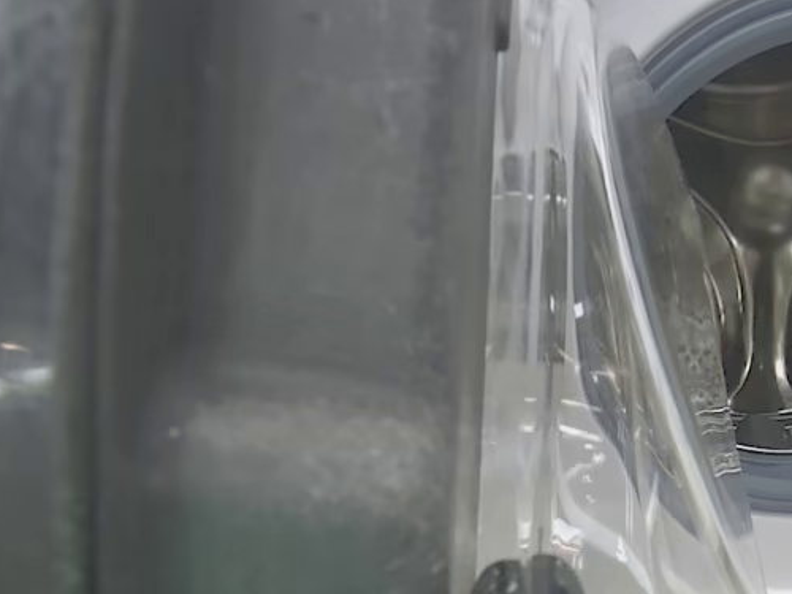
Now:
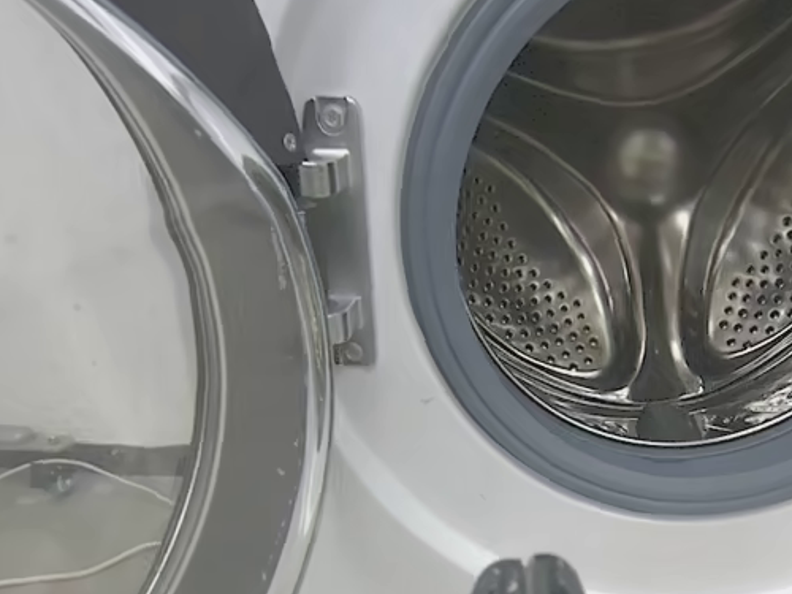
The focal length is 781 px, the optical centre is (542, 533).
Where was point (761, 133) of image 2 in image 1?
out of view
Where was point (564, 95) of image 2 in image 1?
[700, 132]
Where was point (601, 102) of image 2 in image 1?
[733, 139]
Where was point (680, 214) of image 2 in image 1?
out of view
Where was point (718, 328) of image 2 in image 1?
out of view
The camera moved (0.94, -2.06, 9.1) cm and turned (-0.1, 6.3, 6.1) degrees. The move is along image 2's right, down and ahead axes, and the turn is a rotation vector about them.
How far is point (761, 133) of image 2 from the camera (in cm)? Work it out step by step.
Match in image 1: out of view, so can't triangulate
Depth ≈ 72.1 cm
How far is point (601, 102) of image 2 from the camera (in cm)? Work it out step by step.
Match in image 1: (733, 139)
Lens distortion: small
With the camera's turn undone = (733, 139) rotated by (0.1, -6.3, -6.1) degrees = (602, 131)
Parallax in y = 131 - 102 = 29 px
Pixels from centre = 131 - 533 = -402 px
Depth = (focal length * move down - pixels from centre * move ahead) / parallax = (781 * (-2.06) - (-402) * 9.1) / 29 = (-1608.86 - (-3658.2)) / 29 = 2049.34 / 29 = 70.7 cm
